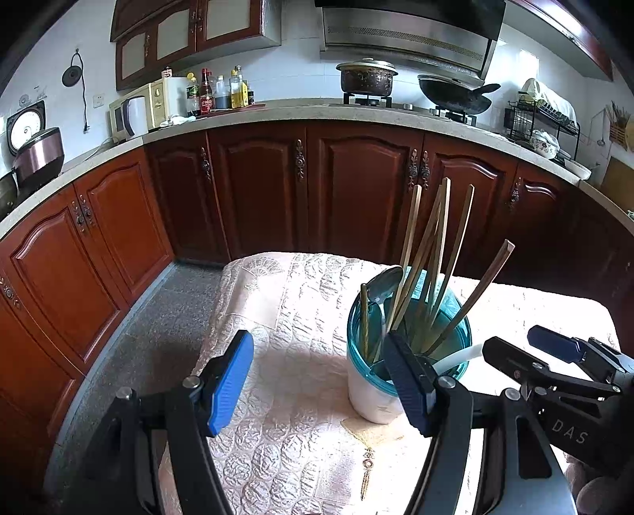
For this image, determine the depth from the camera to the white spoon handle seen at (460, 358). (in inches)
6.5 inches
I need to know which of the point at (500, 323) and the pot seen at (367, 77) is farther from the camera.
the pot seen at (367, 77)
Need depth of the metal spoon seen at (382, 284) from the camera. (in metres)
0.223 metres
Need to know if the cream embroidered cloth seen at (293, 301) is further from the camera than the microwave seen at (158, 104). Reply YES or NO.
NO
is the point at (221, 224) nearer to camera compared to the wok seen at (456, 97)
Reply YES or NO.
NO
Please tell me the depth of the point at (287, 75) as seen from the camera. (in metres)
1.010 metres
